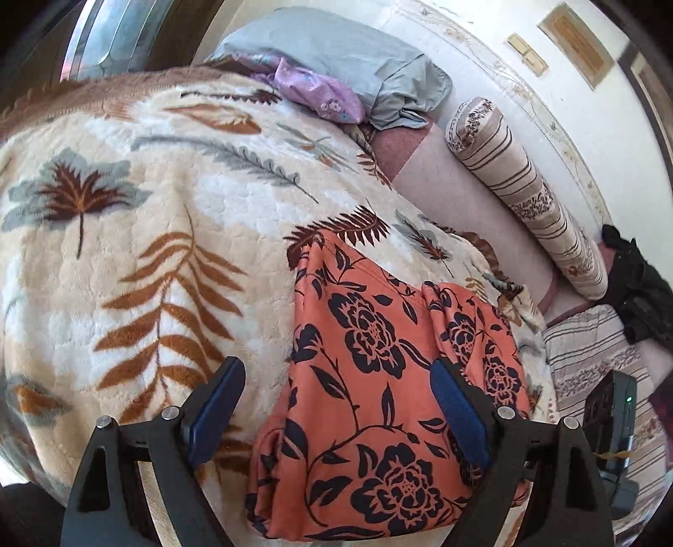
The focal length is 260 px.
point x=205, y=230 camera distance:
7.3in.
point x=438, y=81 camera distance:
22.4in.
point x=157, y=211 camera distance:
6.3in.
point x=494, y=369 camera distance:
8.8in.
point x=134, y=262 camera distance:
5.1in.
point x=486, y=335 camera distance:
9.8in.
